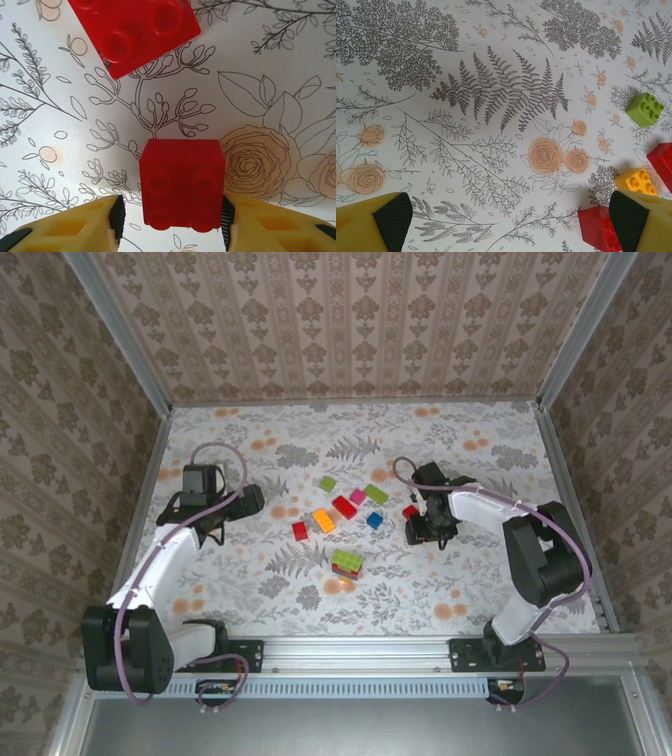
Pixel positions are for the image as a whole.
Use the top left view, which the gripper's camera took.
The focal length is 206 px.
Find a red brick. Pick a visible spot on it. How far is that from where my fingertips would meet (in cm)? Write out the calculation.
Where the fingertips would meet: at (172, 204), depth ≈ 9.3 cm
Red brick: at (181, 178), depth ≈ 7.6 cm
Ahead = object depth - fingertip depth = 7.6 - 9.3 = -1.7 cm
Right of the fingertips ≈ 0.3 cm
Down from the fingertips ≈ -1.6 cm
Straight-line distance = √(ahead² + right² + down²) = √((-1.7)² + 0.3² + (-1.6)²) = 2.4 cm
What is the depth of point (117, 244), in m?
0.084
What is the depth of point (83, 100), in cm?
9.0
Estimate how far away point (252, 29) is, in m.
0.075
